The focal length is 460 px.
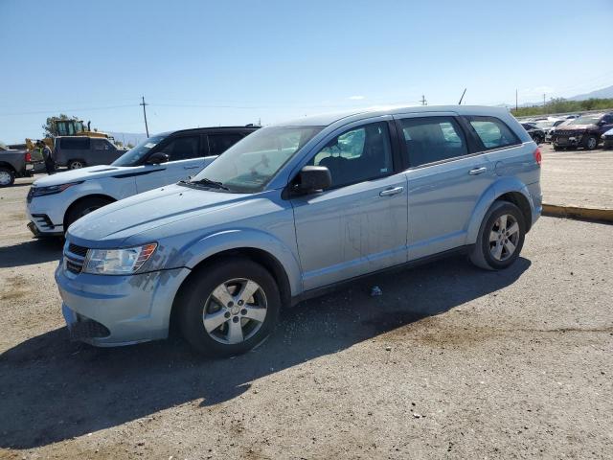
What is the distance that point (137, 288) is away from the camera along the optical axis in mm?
3088

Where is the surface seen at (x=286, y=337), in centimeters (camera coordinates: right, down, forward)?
(-16, 88, 372)

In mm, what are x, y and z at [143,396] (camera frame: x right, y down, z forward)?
(-1084, 1103, 3033)

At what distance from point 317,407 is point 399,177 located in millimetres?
2188

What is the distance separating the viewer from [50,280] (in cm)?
562

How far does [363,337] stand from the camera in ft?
12.0

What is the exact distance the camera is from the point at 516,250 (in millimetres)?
5086

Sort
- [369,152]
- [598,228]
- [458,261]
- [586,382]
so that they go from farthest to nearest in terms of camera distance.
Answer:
[598,228]
[458,261]
[369,152]
[586,382]

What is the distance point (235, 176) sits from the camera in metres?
4.04

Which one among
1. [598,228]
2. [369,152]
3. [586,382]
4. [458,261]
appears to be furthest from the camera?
[598,228]

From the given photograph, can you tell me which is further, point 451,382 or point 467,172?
point 467,172

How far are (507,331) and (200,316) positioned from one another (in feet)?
7.81

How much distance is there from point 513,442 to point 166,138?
6.73 m

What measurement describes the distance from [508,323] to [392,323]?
0.94 metres

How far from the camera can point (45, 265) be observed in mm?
6301

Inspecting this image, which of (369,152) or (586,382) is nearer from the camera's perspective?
(586,382)

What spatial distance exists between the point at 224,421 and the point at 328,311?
167 cm

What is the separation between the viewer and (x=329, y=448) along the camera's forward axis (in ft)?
7.92

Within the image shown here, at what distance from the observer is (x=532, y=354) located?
10.6ft

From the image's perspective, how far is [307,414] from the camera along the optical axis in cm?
272

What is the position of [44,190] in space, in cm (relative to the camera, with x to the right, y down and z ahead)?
(-396, -60, 690)

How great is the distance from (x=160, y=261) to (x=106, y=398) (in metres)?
0.96

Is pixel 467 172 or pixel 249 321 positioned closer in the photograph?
pixel 249 321
